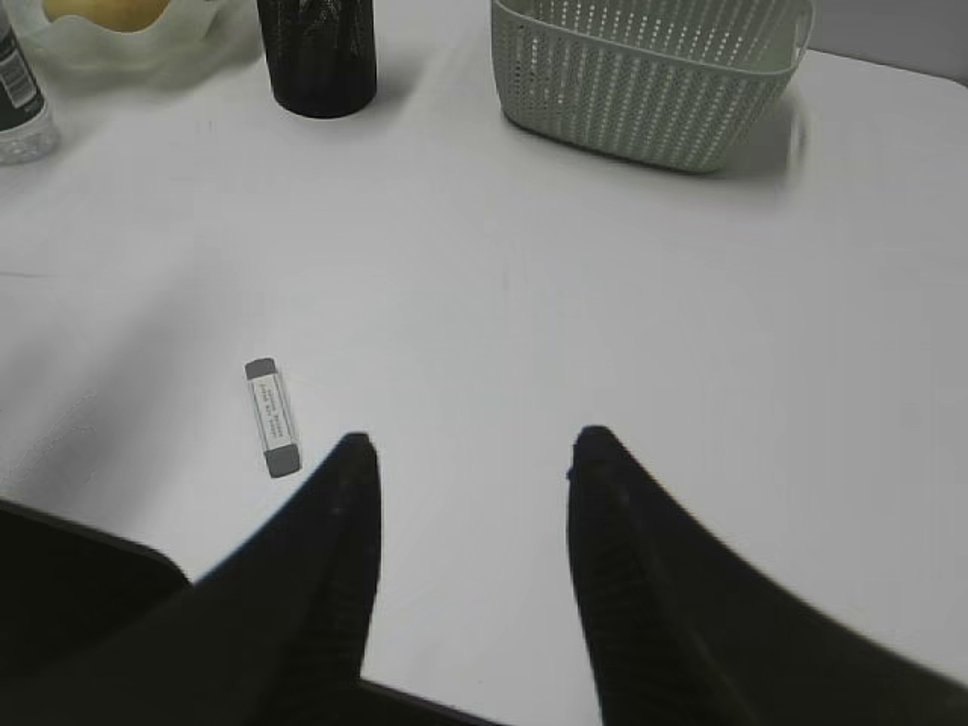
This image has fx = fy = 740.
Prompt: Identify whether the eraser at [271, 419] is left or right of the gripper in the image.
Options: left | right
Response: left

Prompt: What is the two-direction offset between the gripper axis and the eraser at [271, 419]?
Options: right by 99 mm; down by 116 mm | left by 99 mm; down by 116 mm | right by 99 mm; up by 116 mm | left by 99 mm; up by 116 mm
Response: left by 99 mm; down by 116 mm

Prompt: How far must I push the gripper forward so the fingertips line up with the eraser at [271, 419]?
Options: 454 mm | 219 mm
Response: 219 mm

